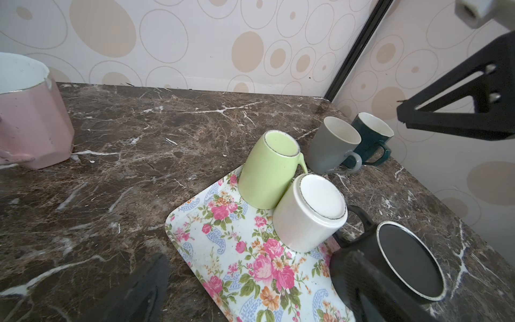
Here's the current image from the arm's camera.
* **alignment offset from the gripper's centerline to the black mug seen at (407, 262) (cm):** 17 to the right and 10 down
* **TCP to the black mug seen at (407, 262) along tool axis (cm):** 7
